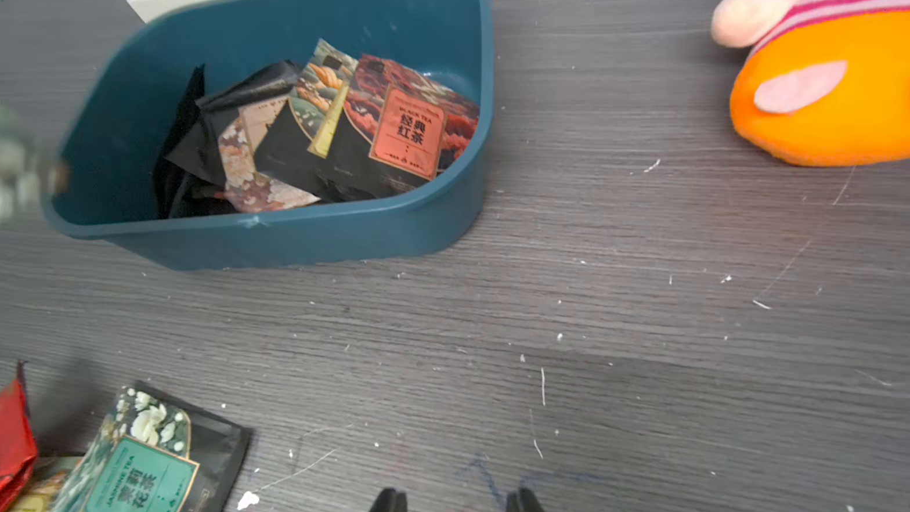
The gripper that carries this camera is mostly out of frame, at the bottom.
1. Check the distance from my fingertips to the jasmine sachet seen at <142, 494>. Round it.
0.20 meters.
